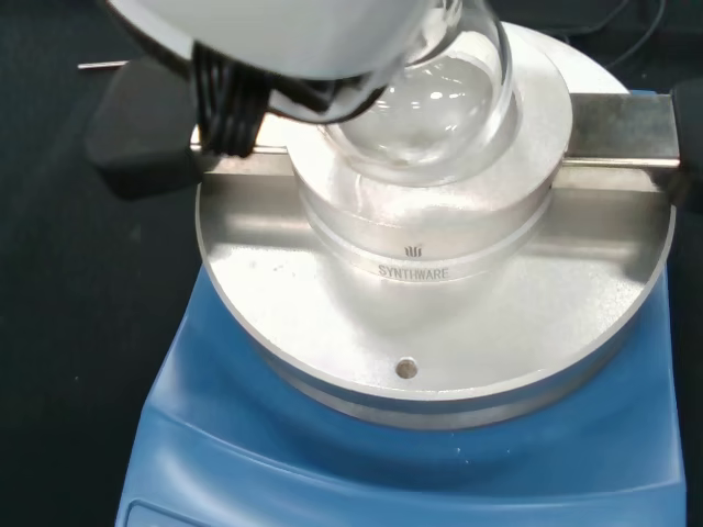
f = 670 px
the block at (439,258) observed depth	7.3 in.
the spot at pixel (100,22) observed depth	15.8 in.
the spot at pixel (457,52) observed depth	6.5 in.
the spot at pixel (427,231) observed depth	6.9 in.
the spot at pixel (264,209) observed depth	8.3 in.
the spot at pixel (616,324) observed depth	7.1 in.
